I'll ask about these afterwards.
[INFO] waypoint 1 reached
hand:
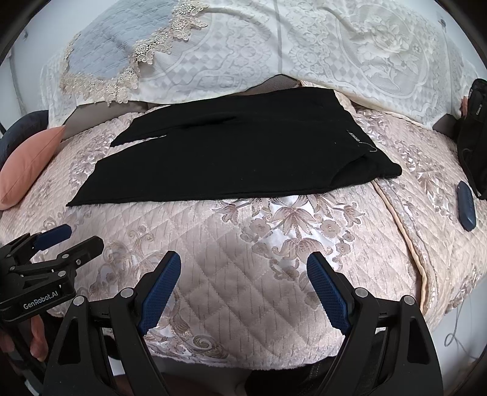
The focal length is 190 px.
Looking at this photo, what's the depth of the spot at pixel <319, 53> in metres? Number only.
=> 0.375
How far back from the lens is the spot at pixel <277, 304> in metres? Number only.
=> 0.150
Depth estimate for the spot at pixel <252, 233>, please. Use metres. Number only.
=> 0.196
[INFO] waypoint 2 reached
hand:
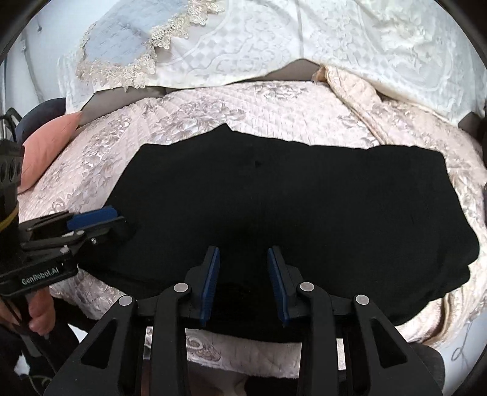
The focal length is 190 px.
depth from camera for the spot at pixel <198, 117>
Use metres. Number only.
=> 0.328
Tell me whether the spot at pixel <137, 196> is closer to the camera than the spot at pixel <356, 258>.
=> No
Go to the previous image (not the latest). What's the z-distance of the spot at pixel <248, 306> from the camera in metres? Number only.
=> 0.151
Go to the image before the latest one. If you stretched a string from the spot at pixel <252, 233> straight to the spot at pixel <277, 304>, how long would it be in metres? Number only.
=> 0.077
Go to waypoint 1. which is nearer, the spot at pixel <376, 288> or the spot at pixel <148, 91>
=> spot at pixel <376, 288>
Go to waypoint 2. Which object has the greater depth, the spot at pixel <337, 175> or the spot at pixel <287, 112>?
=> spot at pixel <287, 112>
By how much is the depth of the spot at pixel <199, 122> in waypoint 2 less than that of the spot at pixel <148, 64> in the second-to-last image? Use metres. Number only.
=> 0.086
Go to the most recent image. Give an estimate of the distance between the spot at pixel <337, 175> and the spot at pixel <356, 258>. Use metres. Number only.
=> 0.086
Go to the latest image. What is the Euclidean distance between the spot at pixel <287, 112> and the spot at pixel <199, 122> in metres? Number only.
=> 0.158
